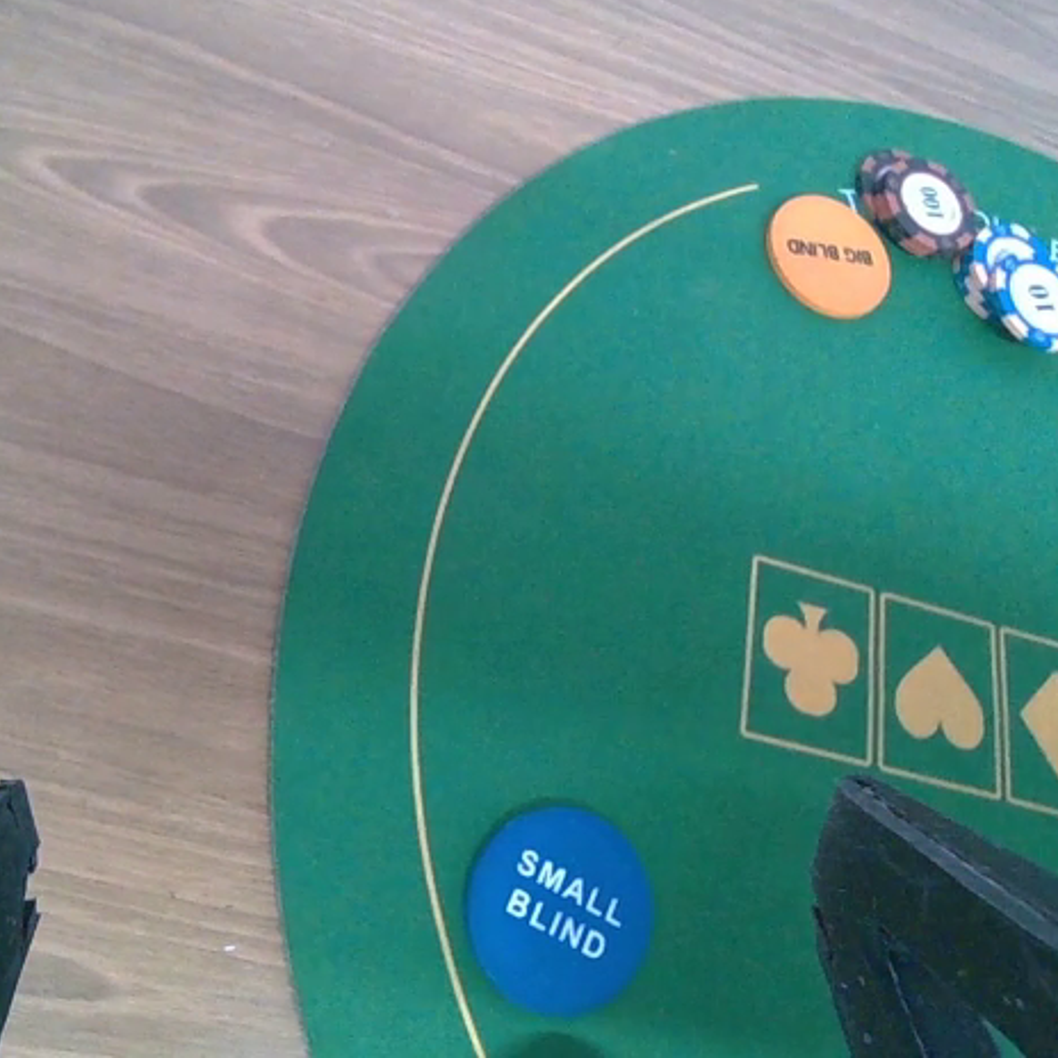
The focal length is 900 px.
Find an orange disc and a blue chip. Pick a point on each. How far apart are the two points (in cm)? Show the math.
Orange disc: pixel (831, 258), depth ≈ 31.6 cm
Blue chip: pixel (562, 910), depth ≈ 22.3 cm
Difference across the image ≈ 22.1 cm
Depth difference = 31.6 − 22.3 = 9.3 cm
Straight-line distance = √(difference across the image² + depth difference²) = √(22.1² + 9.3²) = 24.0 cm
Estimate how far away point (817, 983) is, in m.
0.24
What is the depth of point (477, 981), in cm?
21.6
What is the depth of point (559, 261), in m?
0.29
